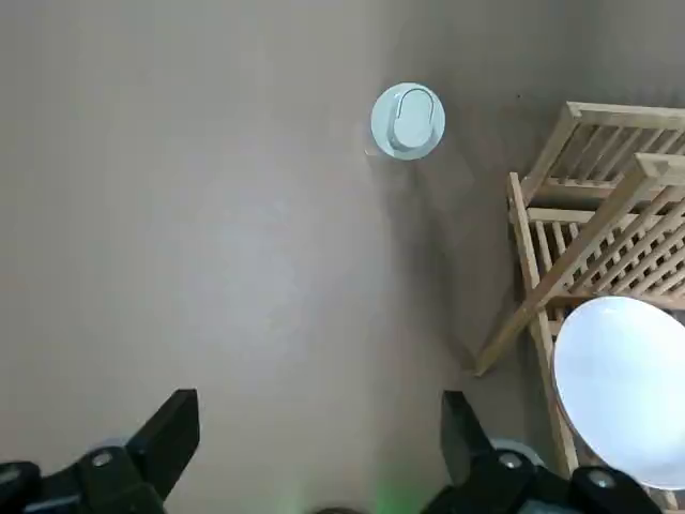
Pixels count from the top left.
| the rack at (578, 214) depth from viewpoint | 54.1 cm |
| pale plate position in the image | (621, 391) |
